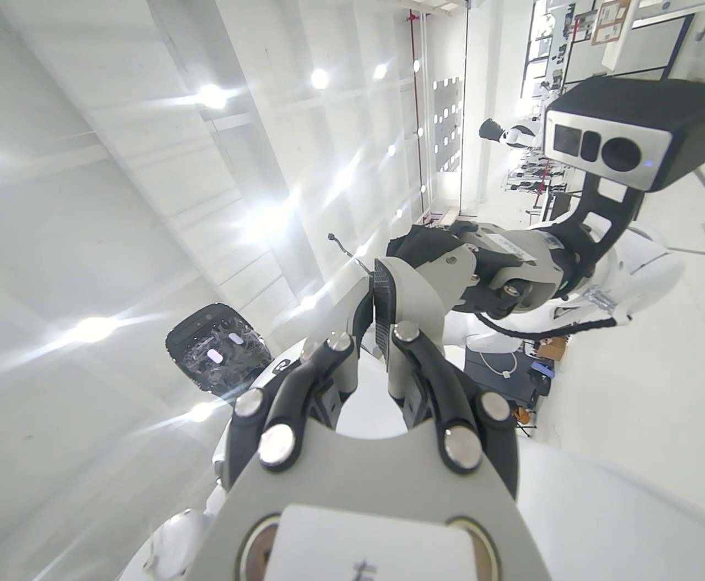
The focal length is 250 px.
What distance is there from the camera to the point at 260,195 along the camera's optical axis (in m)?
3.399

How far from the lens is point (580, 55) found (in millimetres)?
3035

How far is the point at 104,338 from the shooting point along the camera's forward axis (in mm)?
2290

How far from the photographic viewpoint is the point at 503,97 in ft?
18.496

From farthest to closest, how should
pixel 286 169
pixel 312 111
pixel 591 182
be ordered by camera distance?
pixel 312 111 > pixel 286 169 > pixel 591 182

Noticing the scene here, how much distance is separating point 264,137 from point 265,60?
35.73 inches

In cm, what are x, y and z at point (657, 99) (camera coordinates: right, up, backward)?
(13.6, 8.2, -11.7)

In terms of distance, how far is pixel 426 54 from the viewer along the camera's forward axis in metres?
5.978

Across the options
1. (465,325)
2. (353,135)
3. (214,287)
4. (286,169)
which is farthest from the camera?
(353,135)

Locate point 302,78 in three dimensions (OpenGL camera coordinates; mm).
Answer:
(-1038, 2801, -3551)

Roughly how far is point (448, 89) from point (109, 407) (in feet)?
27.843

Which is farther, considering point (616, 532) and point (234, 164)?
point (234, 164)

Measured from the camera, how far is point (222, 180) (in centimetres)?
288.2

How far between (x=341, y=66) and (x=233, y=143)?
2469 mm

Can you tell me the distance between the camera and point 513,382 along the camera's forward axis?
246.0 centimetres

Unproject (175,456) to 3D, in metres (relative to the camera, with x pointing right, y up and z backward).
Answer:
(-2.580, -2.419, -3.203)

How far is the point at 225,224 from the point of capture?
2.995m

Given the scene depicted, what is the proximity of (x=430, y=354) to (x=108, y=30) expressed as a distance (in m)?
3.285

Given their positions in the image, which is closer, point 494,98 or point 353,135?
point 353,135

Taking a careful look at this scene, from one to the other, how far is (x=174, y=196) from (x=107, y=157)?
0.521 meters

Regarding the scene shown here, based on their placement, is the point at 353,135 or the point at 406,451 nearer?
the point at 406,451

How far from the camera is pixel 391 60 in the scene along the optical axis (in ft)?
17.165

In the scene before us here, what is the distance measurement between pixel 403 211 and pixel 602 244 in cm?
697.9
